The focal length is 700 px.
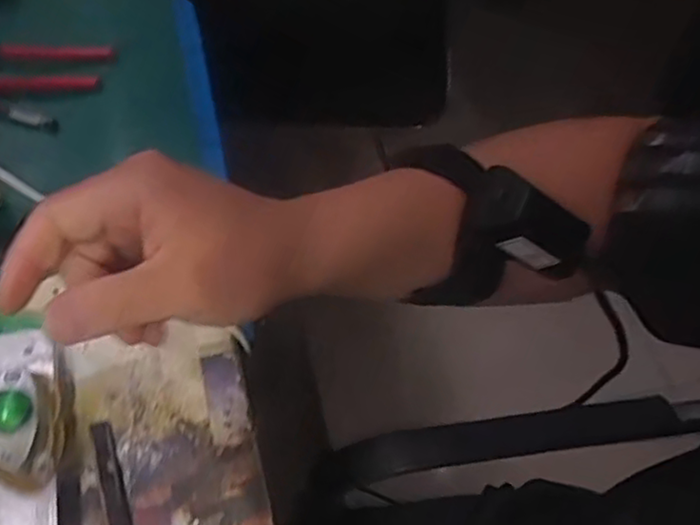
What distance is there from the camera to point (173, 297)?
0.274 m

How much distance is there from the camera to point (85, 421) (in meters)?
0.376

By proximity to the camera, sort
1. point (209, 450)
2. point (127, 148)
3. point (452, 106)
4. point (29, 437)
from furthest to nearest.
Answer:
point (452, 106)
point (127, 148)
point (209, 450)
point (29, 437)

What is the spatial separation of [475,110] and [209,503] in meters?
0.818

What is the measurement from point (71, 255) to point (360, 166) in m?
0.879

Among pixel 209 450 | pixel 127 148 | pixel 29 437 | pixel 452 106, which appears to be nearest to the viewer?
pixel 29 437

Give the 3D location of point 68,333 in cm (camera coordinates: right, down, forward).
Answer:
(-11.0, 2.8, 26.2)

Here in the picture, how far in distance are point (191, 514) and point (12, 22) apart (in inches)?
17.83

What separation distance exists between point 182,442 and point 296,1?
2.136ft

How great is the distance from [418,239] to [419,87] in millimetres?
701

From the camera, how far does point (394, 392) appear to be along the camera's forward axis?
107.1cm

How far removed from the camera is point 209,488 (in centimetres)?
35.9

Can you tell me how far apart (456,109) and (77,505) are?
2.741ft

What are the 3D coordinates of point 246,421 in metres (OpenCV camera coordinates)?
(-0.058, 0.089, 0.380)

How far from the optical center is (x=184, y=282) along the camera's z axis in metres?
0.273

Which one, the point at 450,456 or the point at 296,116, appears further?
the point at 296,116

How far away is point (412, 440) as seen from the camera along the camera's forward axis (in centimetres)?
53.5

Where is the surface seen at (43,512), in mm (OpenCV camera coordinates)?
(-154, 126, 329)

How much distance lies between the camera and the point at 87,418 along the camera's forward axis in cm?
37.6

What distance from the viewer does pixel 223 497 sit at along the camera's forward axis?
0.356 meters

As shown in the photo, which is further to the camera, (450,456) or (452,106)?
(452,106)

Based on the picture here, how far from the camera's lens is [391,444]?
536 millimetres

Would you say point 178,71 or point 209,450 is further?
point 178,71
